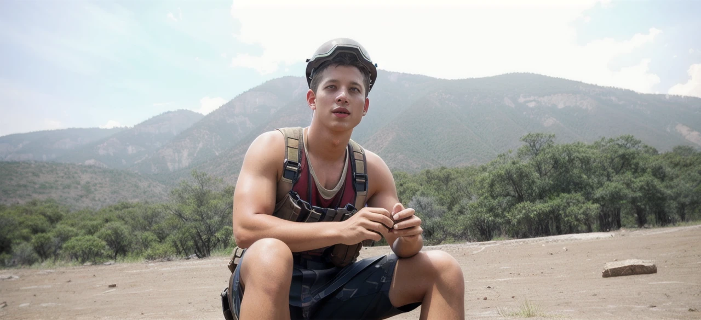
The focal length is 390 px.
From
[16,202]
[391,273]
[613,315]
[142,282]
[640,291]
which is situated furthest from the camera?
[16,202]

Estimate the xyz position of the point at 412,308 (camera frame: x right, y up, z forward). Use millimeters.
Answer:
(323, -769, 2006)

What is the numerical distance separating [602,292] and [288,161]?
15.6 ft

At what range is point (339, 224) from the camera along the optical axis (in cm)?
163

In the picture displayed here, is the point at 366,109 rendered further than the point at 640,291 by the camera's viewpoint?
No

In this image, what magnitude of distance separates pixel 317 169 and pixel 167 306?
5.72 meters

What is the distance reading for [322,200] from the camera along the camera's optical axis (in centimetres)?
198

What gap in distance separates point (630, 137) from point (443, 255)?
4029 cm

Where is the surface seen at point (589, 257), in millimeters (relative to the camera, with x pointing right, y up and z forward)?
(5469, -2229, 8859)

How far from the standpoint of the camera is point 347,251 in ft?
6.47

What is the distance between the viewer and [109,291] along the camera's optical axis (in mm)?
8711

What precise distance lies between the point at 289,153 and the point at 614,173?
114ft

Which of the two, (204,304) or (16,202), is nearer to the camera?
(204,304)

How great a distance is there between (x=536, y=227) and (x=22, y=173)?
82.0 meters

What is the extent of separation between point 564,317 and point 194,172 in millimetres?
22205

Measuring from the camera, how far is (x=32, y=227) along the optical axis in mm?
31328

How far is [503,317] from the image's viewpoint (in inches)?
147

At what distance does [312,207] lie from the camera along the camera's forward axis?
74.4 inches

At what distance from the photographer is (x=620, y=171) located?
30469 mm

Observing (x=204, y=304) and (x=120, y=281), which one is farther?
(x=120, y=281)

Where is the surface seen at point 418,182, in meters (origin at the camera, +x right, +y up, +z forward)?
(7.45, -2.48, 42.19)

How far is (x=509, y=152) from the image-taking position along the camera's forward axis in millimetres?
29297

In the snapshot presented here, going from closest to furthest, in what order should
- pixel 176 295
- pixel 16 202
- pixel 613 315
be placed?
pixel 613 315, pixel 176 295, pixel 16 202
